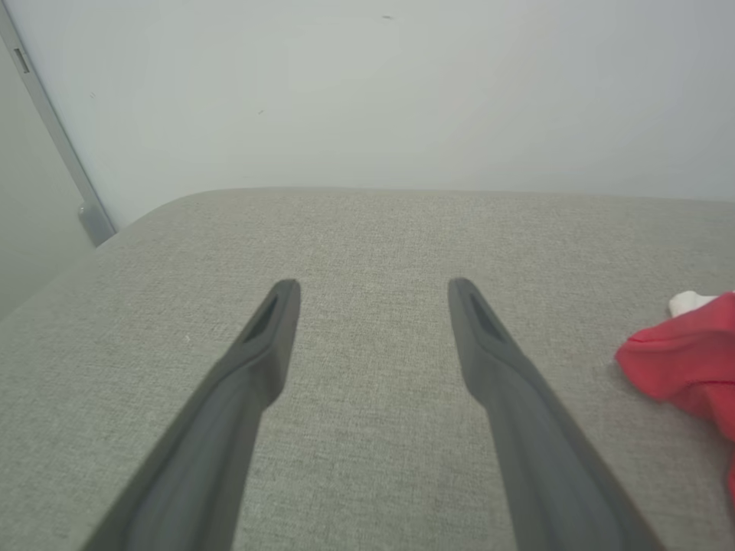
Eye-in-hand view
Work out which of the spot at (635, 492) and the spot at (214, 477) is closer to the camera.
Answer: the spot at (214, 477)
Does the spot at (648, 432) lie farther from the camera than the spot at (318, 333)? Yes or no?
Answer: no
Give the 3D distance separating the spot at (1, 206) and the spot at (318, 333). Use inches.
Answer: around 27 inches
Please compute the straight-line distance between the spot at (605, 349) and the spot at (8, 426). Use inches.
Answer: around 14 inches
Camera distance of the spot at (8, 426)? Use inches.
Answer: around 8 inches
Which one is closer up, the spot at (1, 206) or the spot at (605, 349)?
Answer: the spot at (605, 349)
